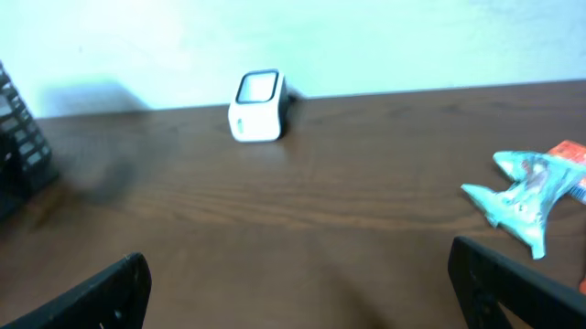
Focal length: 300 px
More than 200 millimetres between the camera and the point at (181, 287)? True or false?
true
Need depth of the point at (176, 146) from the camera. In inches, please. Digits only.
22.1
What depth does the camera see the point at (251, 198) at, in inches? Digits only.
15.8
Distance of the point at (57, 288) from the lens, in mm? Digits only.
336
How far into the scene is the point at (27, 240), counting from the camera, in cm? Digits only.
41.5
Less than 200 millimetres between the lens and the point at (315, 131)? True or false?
false
